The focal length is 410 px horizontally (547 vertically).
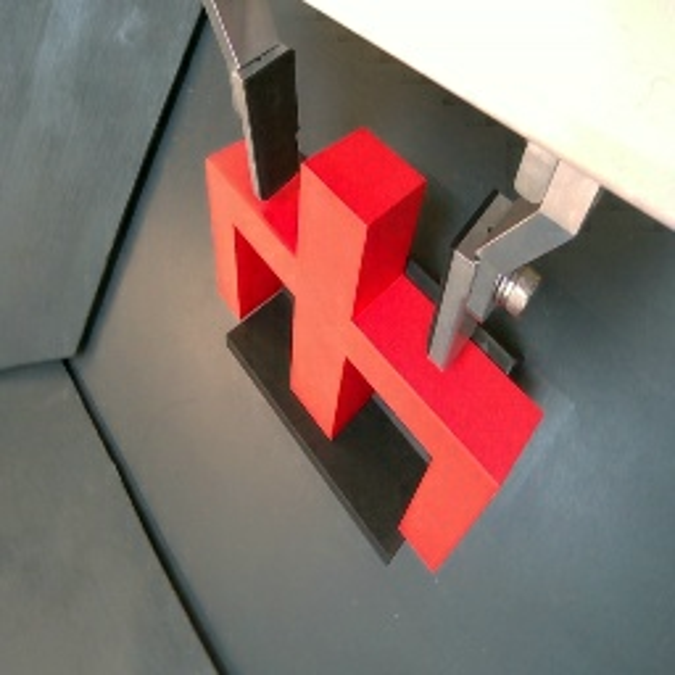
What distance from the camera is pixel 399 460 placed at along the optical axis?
0.20 metres

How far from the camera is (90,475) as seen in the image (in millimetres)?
314

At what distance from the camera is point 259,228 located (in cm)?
17.1

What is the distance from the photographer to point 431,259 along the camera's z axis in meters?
0.21

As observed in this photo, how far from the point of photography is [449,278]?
4.71 inches

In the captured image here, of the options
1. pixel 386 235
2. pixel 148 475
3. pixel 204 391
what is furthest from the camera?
pixel 148 475

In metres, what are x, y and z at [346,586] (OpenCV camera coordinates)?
(0.009, 0.104, 0.228)

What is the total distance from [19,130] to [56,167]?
0.03 m

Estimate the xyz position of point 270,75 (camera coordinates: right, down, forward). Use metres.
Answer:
(-0.021, -0.068, 0.141)

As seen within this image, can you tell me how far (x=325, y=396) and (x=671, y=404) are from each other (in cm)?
13.9

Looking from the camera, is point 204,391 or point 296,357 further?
point 204,391

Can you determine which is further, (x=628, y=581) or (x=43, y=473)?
(x=43, y=473)

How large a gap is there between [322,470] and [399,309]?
0.07 meters

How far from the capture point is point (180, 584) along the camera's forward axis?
0.29 metres

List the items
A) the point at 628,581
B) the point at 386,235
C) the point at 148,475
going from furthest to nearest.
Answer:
1. the point at 148,475
2. the point at 628,581
3. the point at 386,235

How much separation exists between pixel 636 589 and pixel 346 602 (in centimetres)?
13.5

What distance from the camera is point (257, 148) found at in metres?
0.15

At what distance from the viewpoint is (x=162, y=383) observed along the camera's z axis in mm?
302

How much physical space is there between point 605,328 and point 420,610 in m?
0.13

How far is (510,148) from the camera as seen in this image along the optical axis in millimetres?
190

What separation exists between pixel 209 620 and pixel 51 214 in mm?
250

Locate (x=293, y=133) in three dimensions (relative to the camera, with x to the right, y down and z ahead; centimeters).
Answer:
(-1.4, -6.0, 16.1)

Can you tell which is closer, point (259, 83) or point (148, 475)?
point (259, 83)
